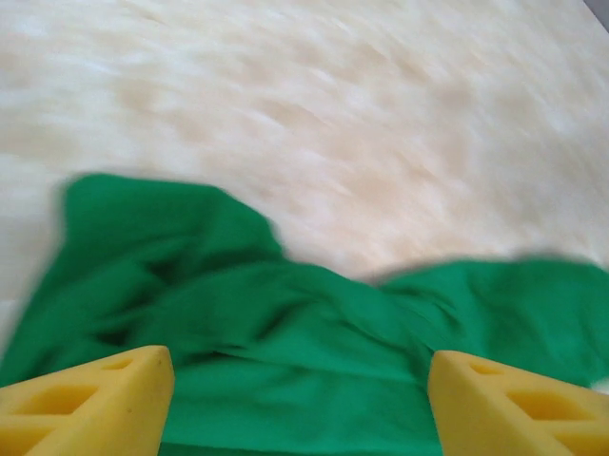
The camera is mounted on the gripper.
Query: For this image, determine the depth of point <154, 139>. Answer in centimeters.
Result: About 31.4 cm.
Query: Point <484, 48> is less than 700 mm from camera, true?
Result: Yes.
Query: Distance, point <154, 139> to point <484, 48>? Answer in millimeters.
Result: Roughly 397 mm.
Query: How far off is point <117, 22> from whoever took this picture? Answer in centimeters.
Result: Its depth is about 35.4 cm.
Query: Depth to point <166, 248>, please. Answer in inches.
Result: Close to 10.2 in.
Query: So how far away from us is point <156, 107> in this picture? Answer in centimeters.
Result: 32.6 cm, roughly.
